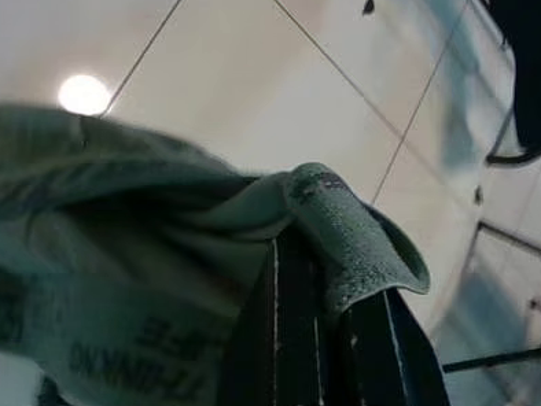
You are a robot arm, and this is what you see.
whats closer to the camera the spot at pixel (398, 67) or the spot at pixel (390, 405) Going with the spot at pixel (390, 405).
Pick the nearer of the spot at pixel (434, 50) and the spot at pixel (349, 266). It's the spot at pixel (349, 266).
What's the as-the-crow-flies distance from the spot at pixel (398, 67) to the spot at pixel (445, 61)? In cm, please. roughly 16.2 centimeters
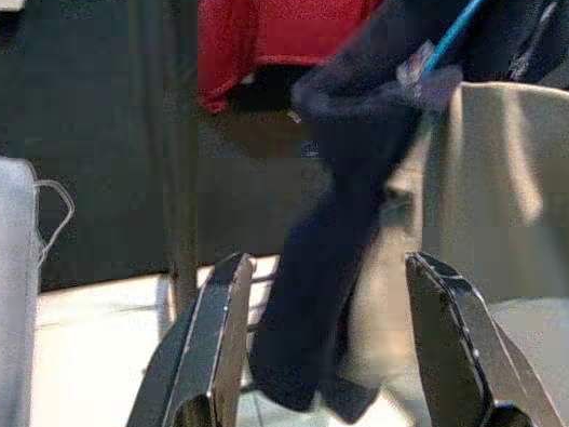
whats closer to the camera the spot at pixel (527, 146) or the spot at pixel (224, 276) Going with the spot at pixel (224, 276).
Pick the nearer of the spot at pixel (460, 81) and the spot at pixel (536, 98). It's the spot at pixel (536, 98).
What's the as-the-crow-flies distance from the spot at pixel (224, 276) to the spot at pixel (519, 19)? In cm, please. roughly 25.8 centimeters
